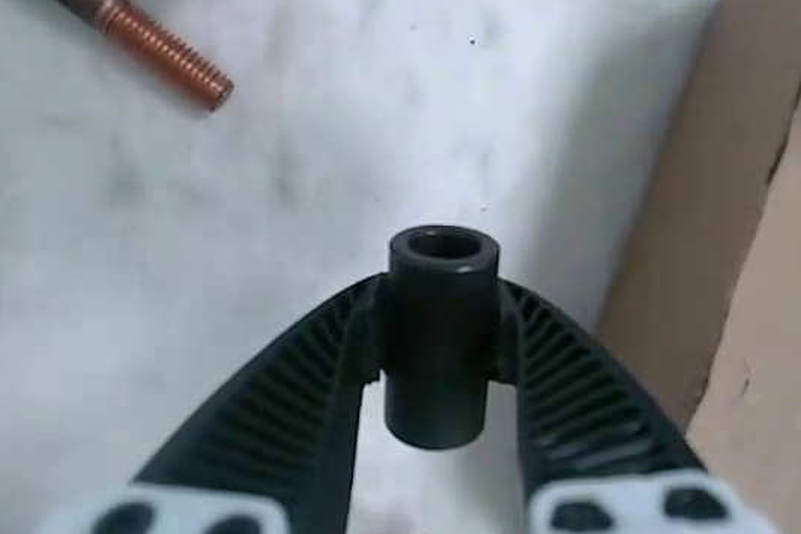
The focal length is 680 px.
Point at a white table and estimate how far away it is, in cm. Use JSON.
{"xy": [414, 66], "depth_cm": 16.8}
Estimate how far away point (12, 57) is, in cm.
14.9
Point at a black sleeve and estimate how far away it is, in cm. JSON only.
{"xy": [442, 346], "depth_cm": 11.8}
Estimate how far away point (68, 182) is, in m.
0.15
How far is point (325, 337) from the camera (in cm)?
11.0
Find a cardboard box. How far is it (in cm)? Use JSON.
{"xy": [714, 185], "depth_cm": 15.2}
